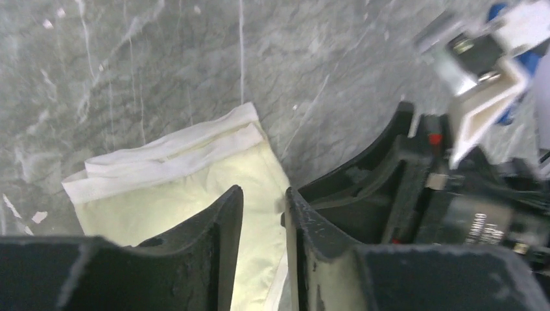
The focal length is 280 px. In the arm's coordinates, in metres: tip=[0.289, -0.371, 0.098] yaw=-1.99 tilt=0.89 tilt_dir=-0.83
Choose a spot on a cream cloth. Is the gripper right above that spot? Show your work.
Cream cloth: pixel (142, 187)
Going straight down, the gripper lands at: (219, 169)
Gap right in the image ≈ -0.056 m
Gap up in the image ≈ -0.011 m
Image right, in the arm's axes = (cos(yaw), sin(yaw)) = (cos(-1.99), sin(-1.99)) = (-0.407, -0.913)
Image up, in the arm's axes = (-sin(yaw), cos(yaw)) = (0.913, -0.407)
Move = gap right * image right + gap up * image up = -0.056 * (-0.407, -0.913) + (-0.011) * (0.913, -0.407) = (0.013, 0.056) m
Target = tip + move = (0.289, -0.371) + (0.013, 0.056) = (0.302, -0.315) m
Length of the move = sqrt(0.013^2 + 0.056^2) = 0.057 m
Lined up (within 0.02 m)? 0.057 >= 0.02, so no
